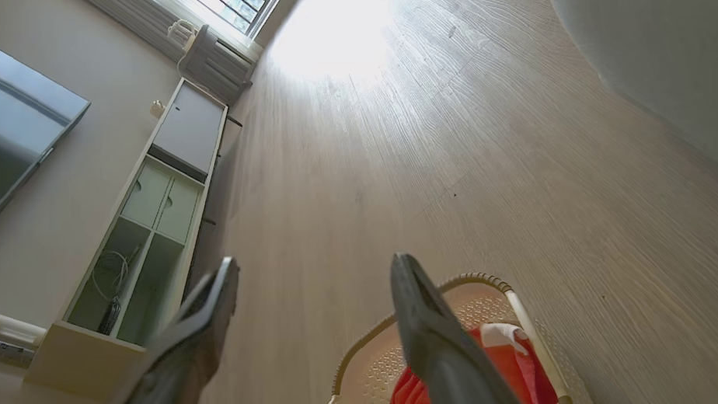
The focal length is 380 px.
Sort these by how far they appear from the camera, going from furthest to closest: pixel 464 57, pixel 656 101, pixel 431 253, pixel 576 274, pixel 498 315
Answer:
pixel 464 57 > pixel 431 253 > pixel 576 274 > pixel 498 315 > pixel 656 101

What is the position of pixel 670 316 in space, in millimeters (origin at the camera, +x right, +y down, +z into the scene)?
(334, 124, 448)

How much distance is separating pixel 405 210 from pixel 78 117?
211.0 cm

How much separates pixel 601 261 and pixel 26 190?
6.956 ft

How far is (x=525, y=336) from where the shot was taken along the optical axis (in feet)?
1.284

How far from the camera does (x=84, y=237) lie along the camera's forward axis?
162.5 centimetres

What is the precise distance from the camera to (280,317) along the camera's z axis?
1080mm

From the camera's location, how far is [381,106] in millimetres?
1195

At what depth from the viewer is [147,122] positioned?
2.450 meters

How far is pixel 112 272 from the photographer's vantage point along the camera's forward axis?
1.461 m

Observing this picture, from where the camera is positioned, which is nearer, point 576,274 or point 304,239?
point 576,274

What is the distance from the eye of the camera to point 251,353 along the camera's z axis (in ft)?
3.620

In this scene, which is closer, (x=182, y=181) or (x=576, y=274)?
(x=576, y=274)

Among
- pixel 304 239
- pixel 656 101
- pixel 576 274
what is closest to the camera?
pixel 656 101

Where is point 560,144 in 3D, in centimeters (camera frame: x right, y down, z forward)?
(31.9, -9.1, 65.7)

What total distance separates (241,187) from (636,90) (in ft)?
6.016

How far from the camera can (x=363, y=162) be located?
1.119 m

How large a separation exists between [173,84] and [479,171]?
9.728 feet

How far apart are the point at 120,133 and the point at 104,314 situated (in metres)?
1.332

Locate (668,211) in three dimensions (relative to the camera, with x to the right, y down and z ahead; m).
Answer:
(0.367, 0.012, 0.498)

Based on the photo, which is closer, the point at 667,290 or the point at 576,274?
the point at 667,290

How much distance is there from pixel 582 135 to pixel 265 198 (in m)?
1.251

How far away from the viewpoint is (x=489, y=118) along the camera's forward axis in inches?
31.83
